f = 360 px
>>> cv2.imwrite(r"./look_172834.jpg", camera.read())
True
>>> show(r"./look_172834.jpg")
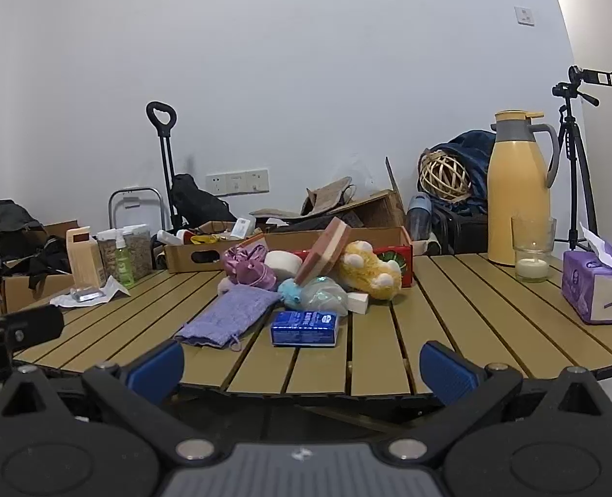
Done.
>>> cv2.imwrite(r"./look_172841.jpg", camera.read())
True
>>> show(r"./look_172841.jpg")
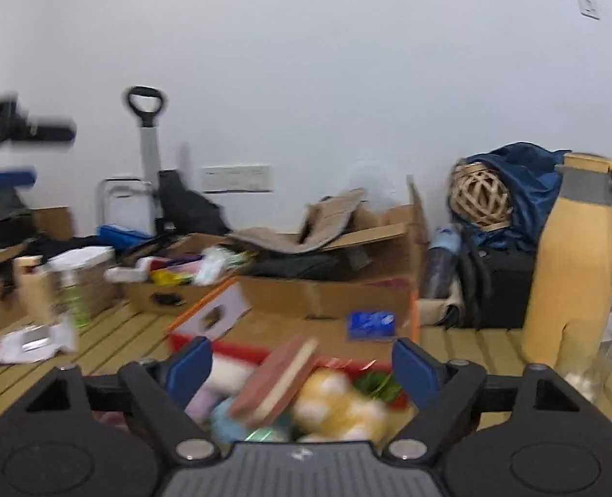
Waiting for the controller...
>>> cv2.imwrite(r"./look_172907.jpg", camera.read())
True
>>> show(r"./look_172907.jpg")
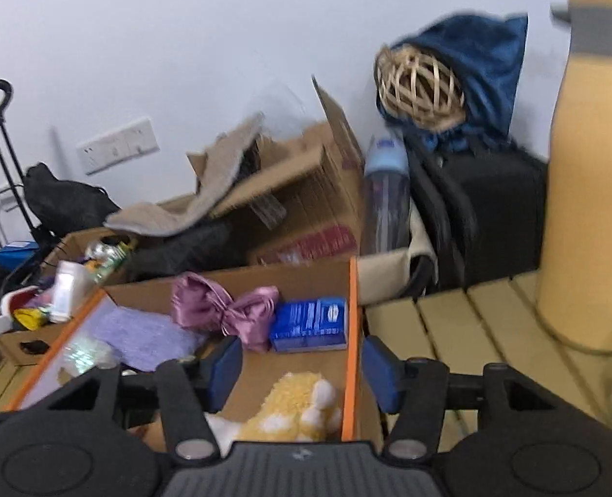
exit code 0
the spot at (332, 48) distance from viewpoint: 75.8 cm
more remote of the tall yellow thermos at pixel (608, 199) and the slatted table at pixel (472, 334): The slatted table
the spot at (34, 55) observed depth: 71.2 cm
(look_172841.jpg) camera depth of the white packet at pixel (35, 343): 52.1 cm
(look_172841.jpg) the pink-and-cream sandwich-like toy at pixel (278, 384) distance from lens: 30.9 cm
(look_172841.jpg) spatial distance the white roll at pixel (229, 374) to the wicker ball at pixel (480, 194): 80.7 cm
